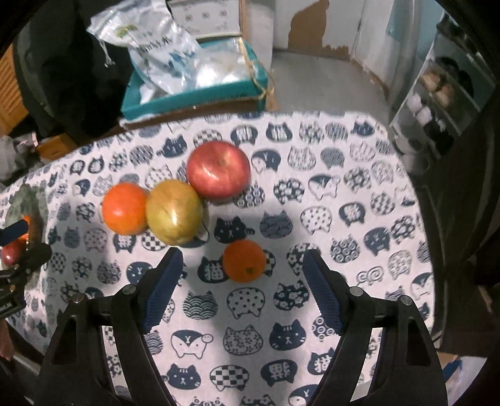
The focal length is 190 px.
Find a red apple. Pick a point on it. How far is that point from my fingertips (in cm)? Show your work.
Where the fingertips would meet: pixel (243, 255), depth ≈ 12.9 cm
Red apple: pixel (219, 169), depth ≈ 19.5 cm
Ahead = object depth - fingertip depth = 19.5 - 12.9 = 6.6 cm
Right of the fingertips ≈ -2.4 cm
Down from the fingertips ≈ -7.0 cm
Distance = √(ahead² + right² + down²) = √(6.6² + (-2.4)² + (-7.0)²) = 9.9 cm
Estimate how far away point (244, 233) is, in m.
0.229
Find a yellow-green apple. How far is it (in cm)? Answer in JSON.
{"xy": [173, 211], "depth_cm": 17.5}
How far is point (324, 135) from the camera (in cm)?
26.4
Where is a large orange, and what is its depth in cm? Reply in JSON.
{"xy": [125, 208], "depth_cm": 18.9}
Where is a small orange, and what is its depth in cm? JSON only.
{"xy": [244, 261], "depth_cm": 18.1}
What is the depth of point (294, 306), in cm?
18.8
